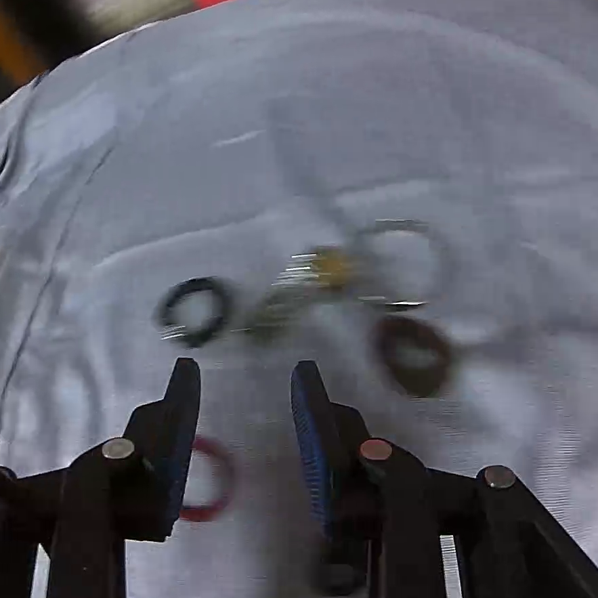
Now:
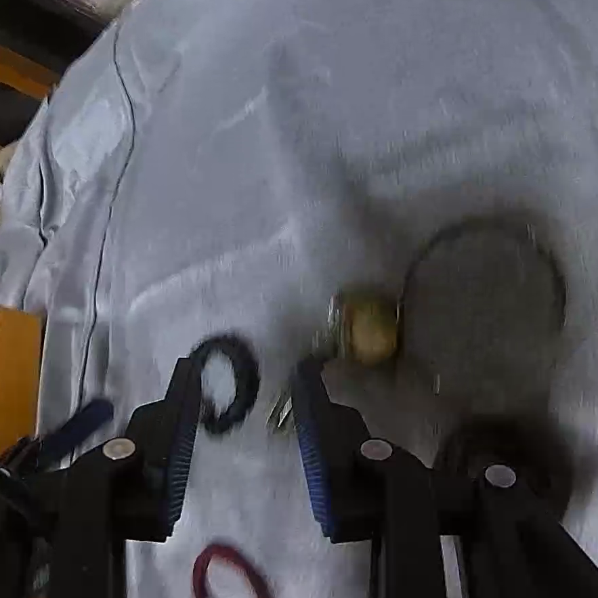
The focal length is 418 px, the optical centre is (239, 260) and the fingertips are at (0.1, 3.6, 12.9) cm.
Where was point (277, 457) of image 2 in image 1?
[240, 360]
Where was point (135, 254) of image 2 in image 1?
[112, 224]
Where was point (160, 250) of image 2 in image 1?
[141, 222]
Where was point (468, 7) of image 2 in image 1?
[419, 107]
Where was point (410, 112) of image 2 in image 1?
[367, 161]
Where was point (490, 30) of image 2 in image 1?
[430, 124]
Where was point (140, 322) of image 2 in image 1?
[109, 275]
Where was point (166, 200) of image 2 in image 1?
[152, 189]
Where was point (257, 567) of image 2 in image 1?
[222, 450]
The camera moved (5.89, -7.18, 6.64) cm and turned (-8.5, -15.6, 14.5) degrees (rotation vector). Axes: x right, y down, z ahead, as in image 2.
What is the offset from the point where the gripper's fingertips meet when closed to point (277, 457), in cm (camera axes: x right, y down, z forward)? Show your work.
In image 1: (240, 360)
Lens distortion: too large to triangulate
Estimated depth ≈ 16.6 cm
Right of the camera ≈ 1.6 cm
Down from the camera ≈ 8.5 cm
Offset = (right, down, depth) - fingertips = (1.6, 8.5, 16.6) - (0.1, 3.6, 12.9) = (1.5, 4.9, 3.7) cm
If I closed now, would that point be between the fingertips? no
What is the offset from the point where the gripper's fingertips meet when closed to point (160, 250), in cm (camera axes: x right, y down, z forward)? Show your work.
In image 1: (141, 222)
Lens distortion: small
With the camera's turn undone = (141, 222) rotated by (8.5, 15.6, -14.5) degrees = (241, 172)
Parallax in x = 241 - 160 = 81 px
Pixels from centre = 241 - 239 = 2 px
Depth = (focal length · move right - pixels from centre · move ahead) / parallax = (418 · 5.89 - 2 · 6.64) / 81 = (2462.02 - 13.28) / 81 = 2448.74 / 81 = 30.2 cm
Right of the camera = (x - centre x) · depth / focal length = (160 - 239) · 30.2 / 418 = -5.7 cm
Down from the camera = (y - centre y) · depth / focal length = (250 - 260) · 30.2 / 418 = -0.7 cm
Offset = (right, down, depth) - fingertips = (-5.7, -0.7, 30.2) - (0.1, 3.6, 12.9) = (-5.8, -4.3, 17.3) cm
If I closed now, would that point be between the fingertips? no
